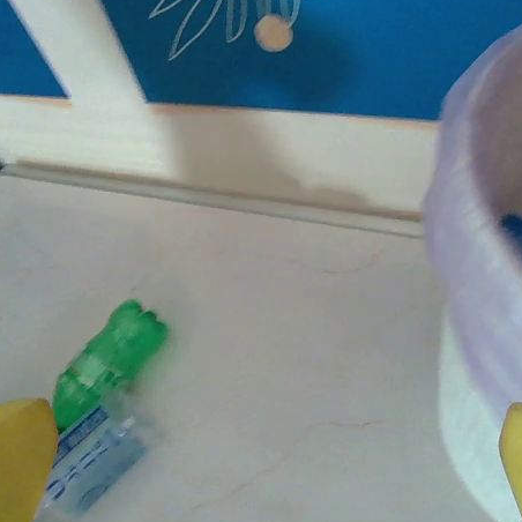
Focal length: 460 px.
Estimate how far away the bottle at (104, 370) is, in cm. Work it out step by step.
Real size ≈ 5.5 cm
Opposite edges: (81, 351), (125, 387)
Size in the image = √((125 − 81)² + (387 − 351)²) = 57 px
Depth = focal length × real size ÷ size in the image = 460 × 5.5 ÷ 57 = 44.4 cm
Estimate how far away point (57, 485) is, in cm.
37.4
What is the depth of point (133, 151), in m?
0.648
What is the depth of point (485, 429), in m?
0.239
